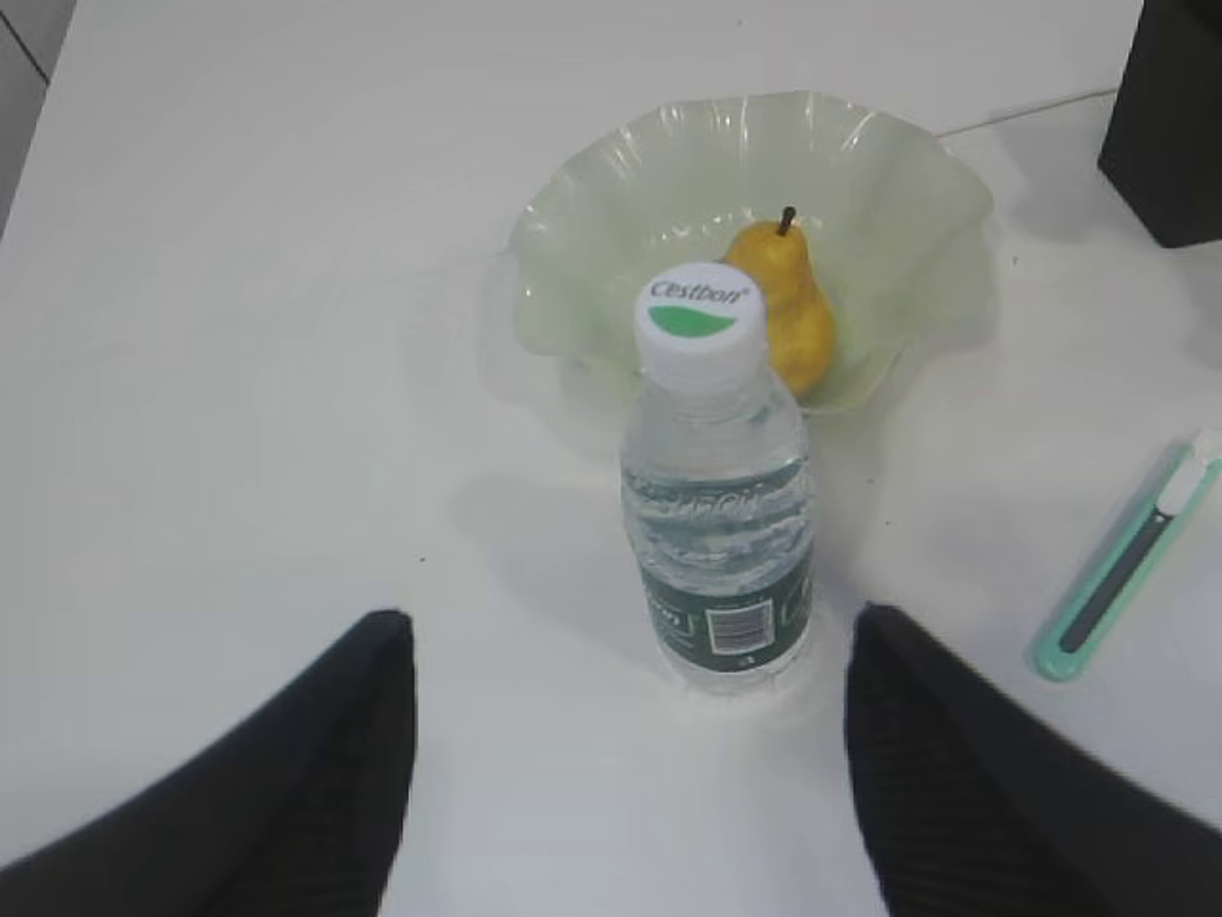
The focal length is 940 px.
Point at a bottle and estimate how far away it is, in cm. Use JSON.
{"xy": [720, 516], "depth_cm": 26.0}
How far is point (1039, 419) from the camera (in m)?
0.406
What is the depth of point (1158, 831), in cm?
7.1
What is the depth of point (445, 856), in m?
0.331
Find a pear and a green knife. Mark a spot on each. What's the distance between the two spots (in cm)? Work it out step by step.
Pear: at (791, 316), depth ~ 38.7 cm
Green knife: at (1125, 572), depth ~ 35.0 cm
Difference in the image plane ~ 15.2 cm
Depth difference = 38.7 - 35.0 = 3.7 cm
Total distance = sqrt(difference in the image plane**2 + depth difference**2) = sqrt(15.2**2 + 3.7**2) = 15.6 cm
